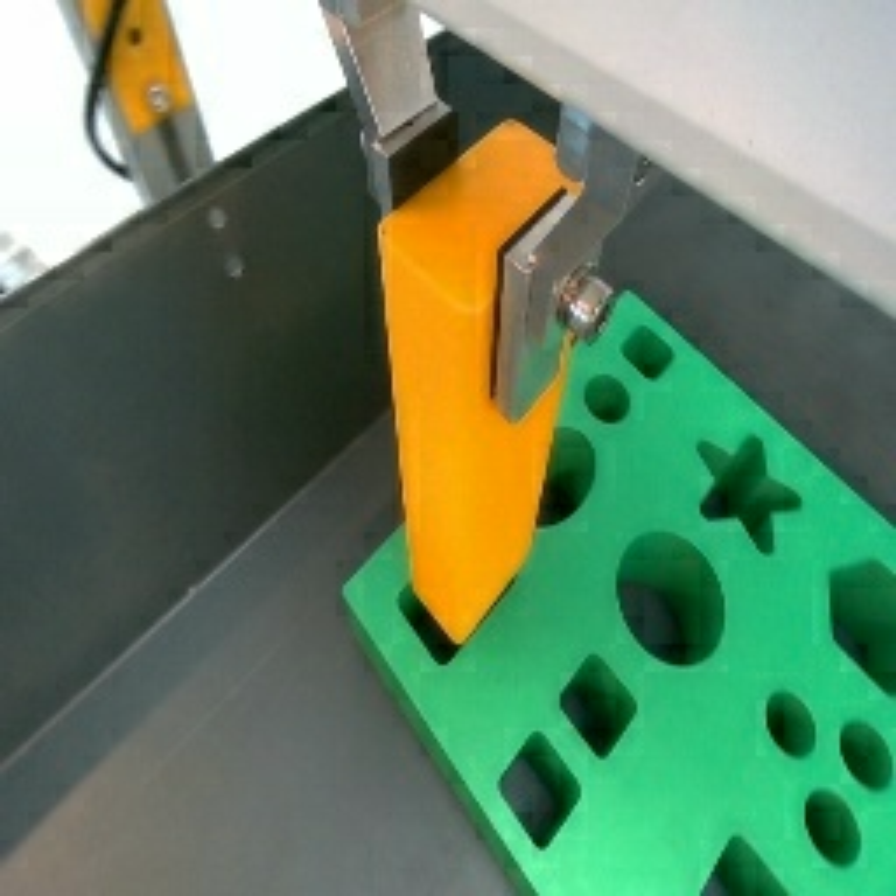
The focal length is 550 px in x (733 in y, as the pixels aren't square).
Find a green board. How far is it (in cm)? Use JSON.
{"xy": [687, 684], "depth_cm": 25.0}
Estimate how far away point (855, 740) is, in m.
0.250
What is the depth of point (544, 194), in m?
0.124
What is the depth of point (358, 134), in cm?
28.0
